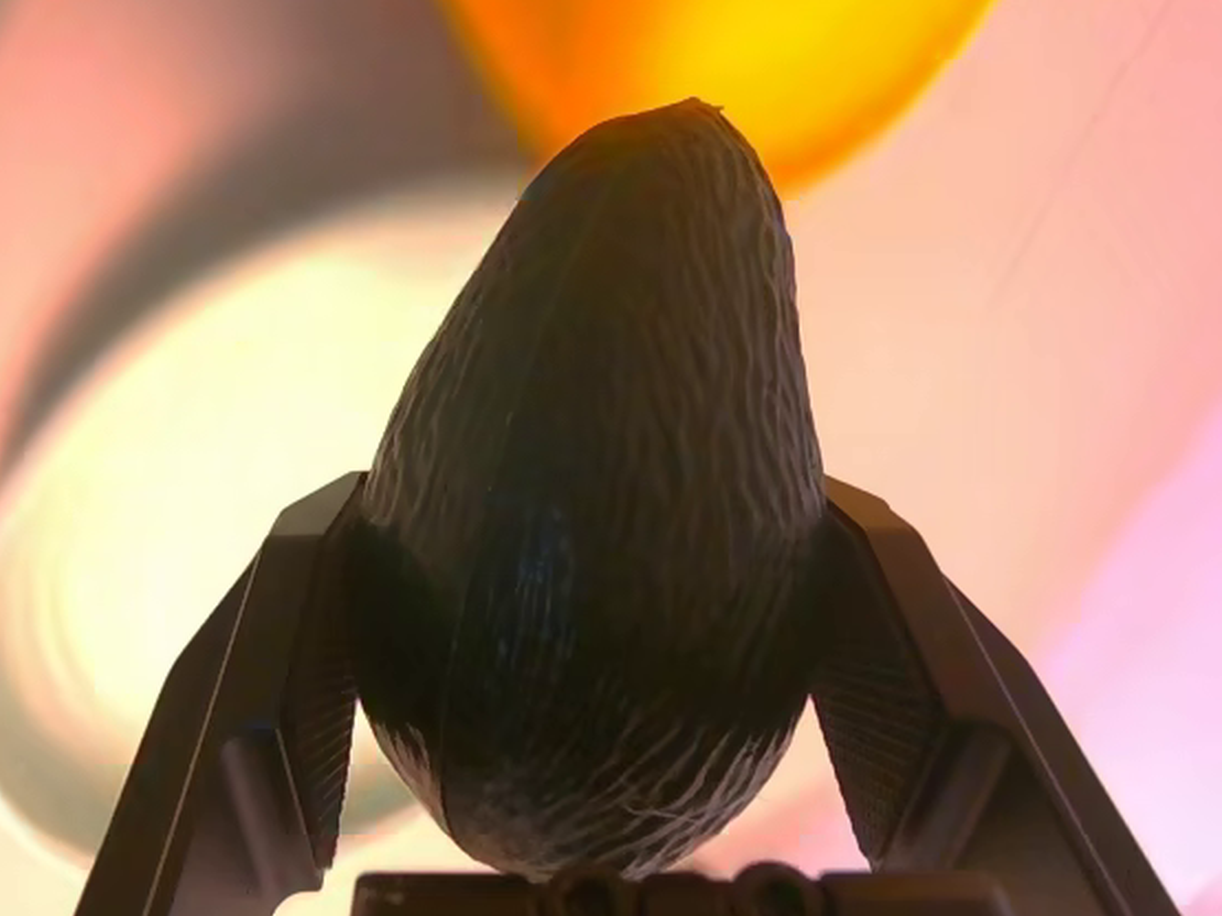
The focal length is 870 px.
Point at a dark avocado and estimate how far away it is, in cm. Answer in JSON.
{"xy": [593, 494], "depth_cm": 9.4}
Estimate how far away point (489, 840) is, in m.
0.112
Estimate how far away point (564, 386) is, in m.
0.094
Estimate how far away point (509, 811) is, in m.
0.107
